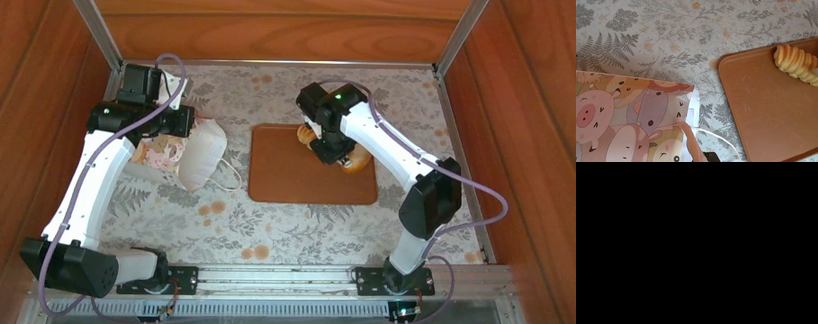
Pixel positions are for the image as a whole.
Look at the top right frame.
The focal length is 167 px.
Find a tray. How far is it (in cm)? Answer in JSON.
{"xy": [770, 120], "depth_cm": 37.9}
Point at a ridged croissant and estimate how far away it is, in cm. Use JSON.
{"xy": [796, 62], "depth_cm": 37.7}
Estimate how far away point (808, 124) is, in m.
0.392
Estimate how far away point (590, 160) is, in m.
0.149
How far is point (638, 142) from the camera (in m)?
0.150
